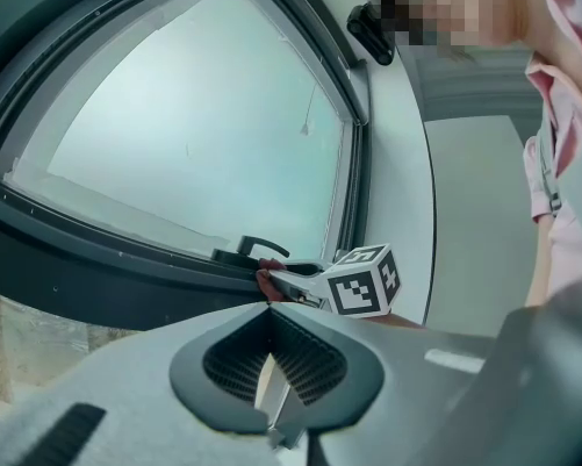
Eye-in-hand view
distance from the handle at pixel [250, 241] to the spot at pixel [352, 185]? Roughly 0.517 m.
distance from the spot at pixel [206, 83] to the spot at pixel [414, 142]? Roughly 0.819 m.
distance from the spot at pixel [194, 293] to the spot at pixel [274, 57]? Roughly 0.629 m.
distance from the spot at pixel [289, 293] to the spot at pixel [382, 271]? Roughly 0.144 m.
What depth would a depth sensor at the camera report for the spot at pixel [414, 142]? Roughly 0.648 m.
